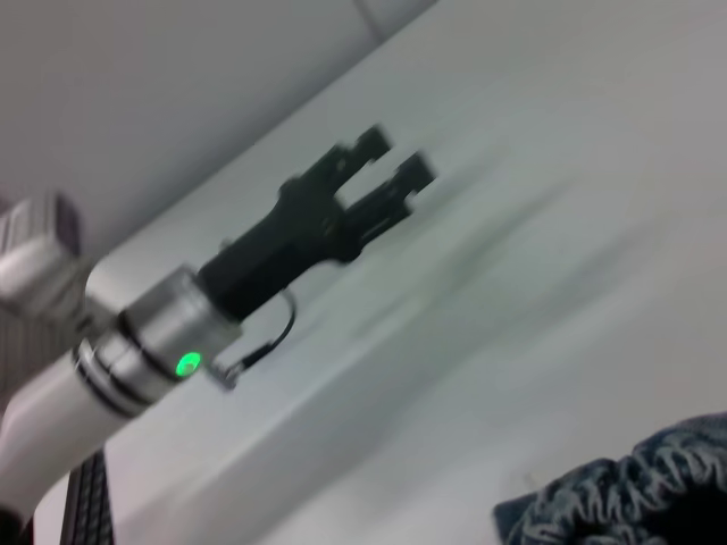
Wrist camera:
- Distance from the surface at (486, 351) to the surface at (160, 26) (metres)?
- 0.446 m
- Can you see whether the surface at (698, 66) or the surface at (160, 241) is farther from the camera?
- the surface at (160, 241)
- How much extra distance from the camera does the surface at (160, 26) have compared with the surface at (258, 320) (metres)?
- 0.111 m
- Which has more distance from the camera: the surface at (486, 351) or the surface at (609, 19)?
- the surface at (609, 19)
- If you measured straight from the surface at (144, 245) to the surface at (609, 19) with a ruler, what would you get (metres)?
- 0.465 m
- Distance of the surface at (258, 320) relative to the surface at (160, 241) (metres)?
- 0.201 m
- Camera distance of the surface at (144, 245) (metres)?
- 0.684 m
